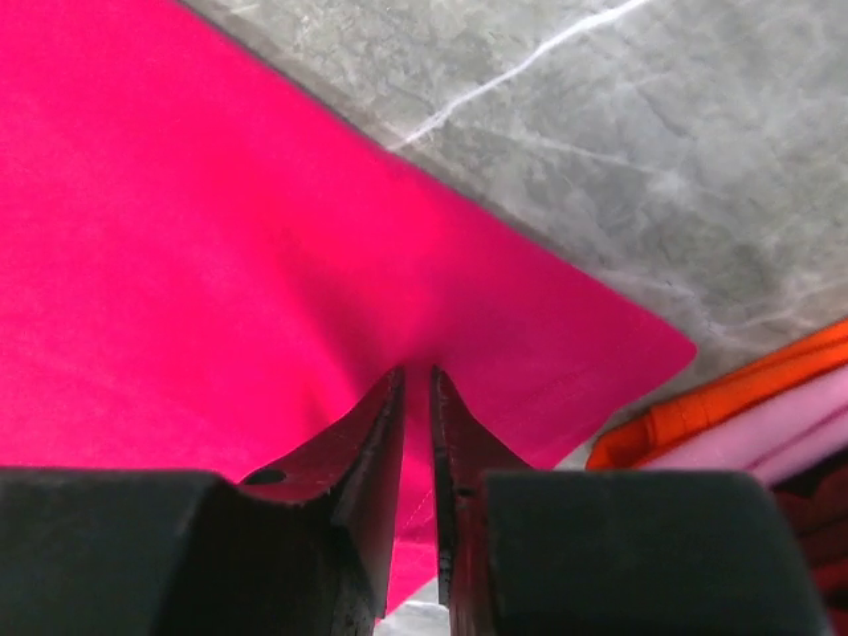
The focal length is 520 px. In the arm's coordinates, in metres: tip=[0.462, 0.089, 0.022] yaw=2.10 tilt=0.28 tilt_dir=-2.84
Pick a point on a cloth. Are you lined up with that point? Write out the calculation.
Cloth: at (676, 420)
Where the gripper would land: (415, 371)
Gap right in the picture ≈ 0.079 m
Gap up in the picture ≈ -0.017 m
Picture right, in the arm's axes = (cos(yaw), sin(yaw)) = (cos(2.10), sin(2.10)) = (-0.505, 0.863)
Picture up, in the arm's axes = (-sin(yaw), cos(yaw)) = (-0.863, -0.505)
Move = gap right × picture right + gap up × picture up = 0.079 × (-0.505, 0.863) + (-0.017) × (-0.863, -0.505) = (-0.025, 0.077) m
New position = tip + move = (0.462, 0.089) + (-0.025, 0.077) = (0.437, 0.166) m
Distance to move = √((-0.025)² + 0.077²) = 0.081 m
Lined up (within 0.02 m)? 0.081 ≥ 0.02, so no
